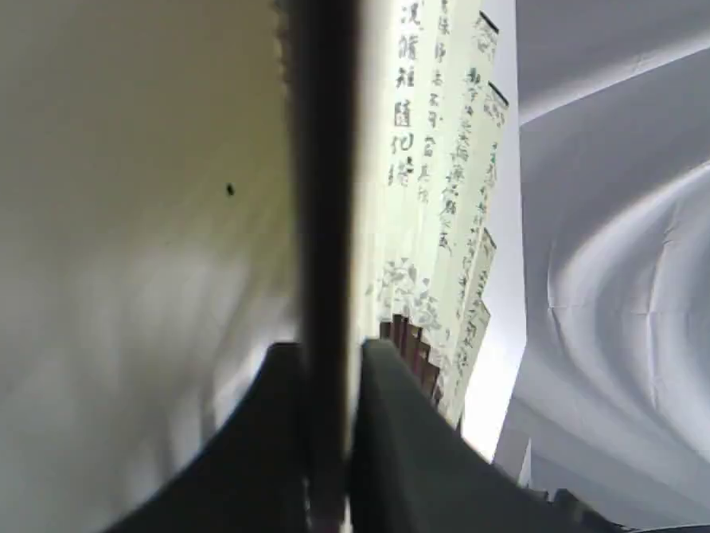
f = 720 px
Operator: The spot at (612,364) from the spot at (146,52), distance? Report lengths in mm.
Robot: 2087mm
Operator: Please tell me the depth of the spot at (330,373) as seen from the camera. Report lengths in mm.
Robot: 104mm
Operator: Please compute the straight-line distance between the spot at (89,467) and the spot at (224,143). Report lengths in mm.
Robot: 97mm
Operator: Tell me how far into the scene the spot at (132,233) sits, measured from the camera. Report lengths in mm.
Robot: 181mm
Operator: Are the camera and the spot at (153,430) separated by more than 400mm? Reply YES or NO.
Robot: NO
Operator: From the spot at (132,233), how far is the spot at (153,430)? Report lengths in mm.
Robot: 58mm
